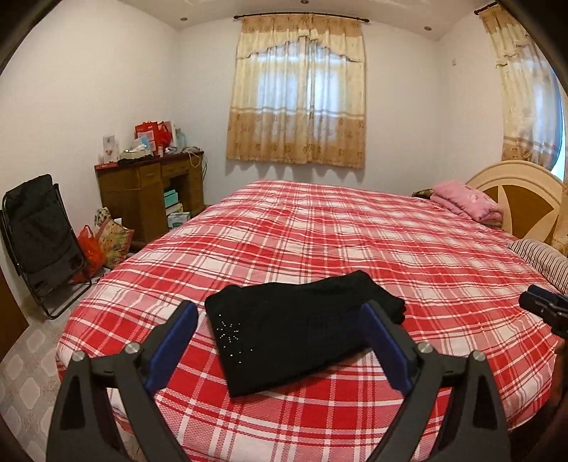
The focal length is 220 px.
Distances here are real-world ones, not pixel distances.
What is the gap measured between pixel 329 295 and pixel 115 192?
73.88 inches

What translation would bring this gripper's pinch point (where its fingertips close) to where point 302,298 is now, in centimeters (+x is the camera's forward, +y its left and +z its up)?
(21.8, -4.2, -5.6)

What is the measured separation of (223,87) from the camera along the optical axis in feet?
6.559

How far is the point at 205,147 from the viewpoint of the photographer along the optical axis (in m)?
2.313

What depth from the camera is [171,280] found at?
1.197ft

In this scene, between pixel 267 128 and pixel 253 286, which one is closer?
pixel 253 286

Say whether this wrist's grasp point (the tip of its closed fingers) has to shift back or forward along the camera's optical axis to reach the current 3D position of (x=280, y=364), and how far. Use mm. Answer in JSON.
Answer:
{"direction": "forward", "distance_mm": 104}

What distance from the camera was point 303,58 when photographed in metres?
1.697

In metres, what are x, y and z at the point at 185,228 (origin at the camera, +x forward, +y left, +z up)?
(0.621, 0.280, 0.045)

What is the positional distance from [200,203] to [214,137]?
31.64 inches

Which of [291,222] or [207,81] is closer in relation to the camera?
[291,222]

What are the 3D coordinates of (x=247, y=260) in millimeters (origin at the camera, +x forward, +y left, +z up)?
(467, 64, -38)

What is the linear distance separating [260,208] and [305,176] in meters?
1.685

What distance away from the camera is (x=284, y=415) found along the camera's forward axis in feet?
0.620

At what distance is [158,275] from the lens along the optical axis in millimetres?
373

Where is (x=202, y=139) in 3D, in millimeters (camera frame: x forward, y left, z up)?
(2275, 881, 1231)

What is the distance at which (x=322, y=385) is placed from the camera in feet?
0.746

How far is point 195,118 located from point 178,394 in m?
2.737

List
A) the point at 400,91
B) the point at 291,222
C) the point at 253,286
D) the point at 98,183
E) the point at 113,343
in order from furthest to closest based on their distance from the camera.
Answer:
the point at 400,91
the point at 98,183
the point at 291,222
the point at 253,286
the point at 113,343

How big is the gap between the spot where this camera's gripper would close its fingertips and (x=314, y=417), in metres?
0.177

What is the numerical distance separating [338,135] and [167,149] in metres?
1.846

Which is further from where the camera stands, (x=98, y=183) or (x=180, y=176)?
(x=180, y=176)

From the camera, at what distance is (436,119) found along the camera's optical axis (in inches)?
68.22

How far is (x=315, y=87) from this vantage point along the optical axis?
1.862 m

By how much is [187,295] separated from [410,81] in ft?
9.456

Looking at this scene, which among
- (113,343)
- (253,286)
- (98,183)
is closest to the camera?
(113,343)

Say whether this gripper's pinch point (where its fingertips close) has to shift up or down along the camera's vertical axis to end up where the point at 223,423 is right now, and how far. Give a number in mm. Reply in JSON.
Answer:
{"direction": "down", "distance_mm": 159}
